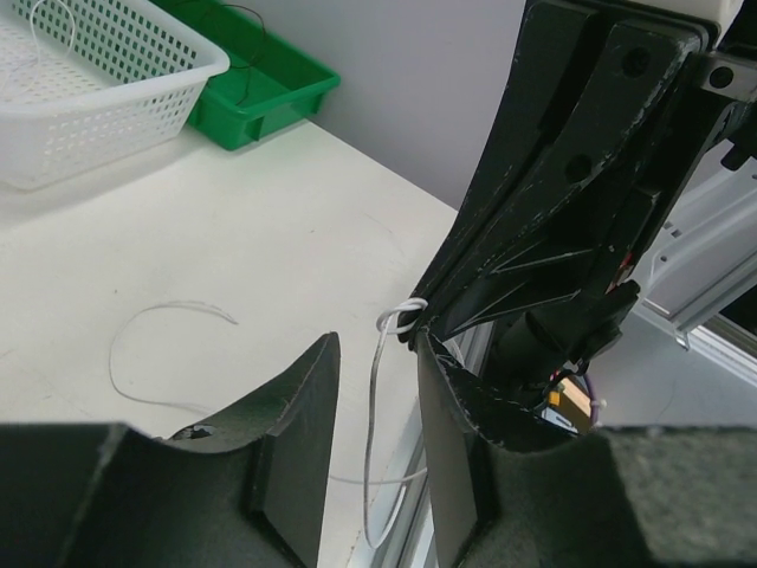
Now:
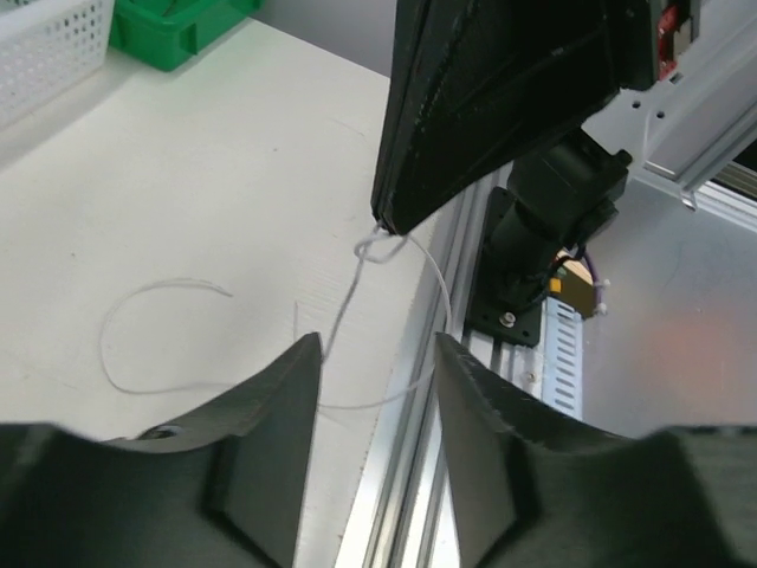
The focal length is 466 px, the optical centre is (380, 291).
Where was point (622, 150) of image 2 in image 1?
[632, 280]
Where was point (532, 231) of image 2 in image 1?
[540, 341]
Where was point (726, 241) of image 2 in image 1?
[717, 385]
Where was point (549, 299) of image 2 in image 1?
[548, 410]
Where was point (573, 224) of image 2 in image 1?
[580, 339]
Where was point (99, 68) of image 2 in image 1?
[173, 138]
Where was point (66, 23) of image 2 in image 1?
[161, 99]
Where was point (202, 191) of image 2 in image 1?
[242, 256]
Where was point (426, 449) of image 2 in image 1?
[418, 540]
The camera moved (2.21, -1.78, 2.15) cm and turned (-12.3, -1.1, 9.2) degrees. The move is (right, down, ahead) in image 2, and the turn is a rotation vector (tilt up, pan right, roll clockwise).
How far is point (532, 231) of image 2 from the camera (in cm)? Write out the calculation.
Same point in image 1: (540, 341)
Lens distortion: small
With the camera's turn undone = (540, 341) rotated by (12.3, 1.1, -9.2) degrees = (549, 214)
Shift in x = 549 - 532 = 17 px
Pixels from centre = 549 - 380 = 169 px
Depth = (focal length * move right - pixels from centre * move ahead) / shift = (466 * 2.21 - 169 * 2.15) / 17 = (1029.86 - 363.35) / 17 = 666.51 / 17 = 39.2 cm
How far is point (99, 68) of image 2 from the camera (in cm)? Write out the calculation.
Same point in image 1: (173, 138)
Lens distortion: small
With the camera's turn undone = (173, 138) rotated by (12.3, 1.1, -9.2) degrees = (133, 59)
Shift in x = 133 - 99 = 34 px
Pixels from centre = 133 - 380 = -247 px
Depth = (focal length * move right - pixels from centre * move ahead) / shift = (466 * 2.21 - (-247) * 2.15) / 34 = (1029.86 - (-531.05)) / 34 = 1560.91 / 34 = 45.9 cm
